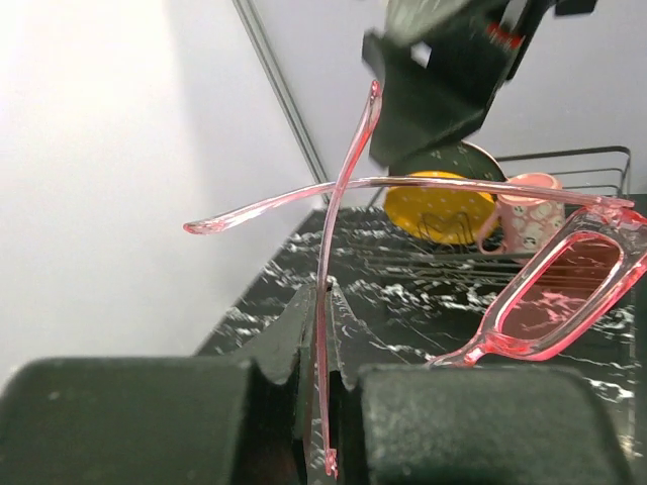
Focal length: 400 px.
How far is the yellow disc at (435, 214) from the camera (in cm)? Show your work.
True size ≈ 17.4 cm
Opposite edges: (385, 210), (485, 219)
Apparent size = √((485 − 385)² + (219 − 210)²) = 100 px
Depth = focal length × true size / apparent size = 400 × 17.4 / 100 = 69.6 cm
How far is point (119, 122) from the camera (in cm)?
65.5
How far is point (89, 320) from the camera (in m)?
0.637
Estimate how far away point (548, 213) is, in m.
0.557
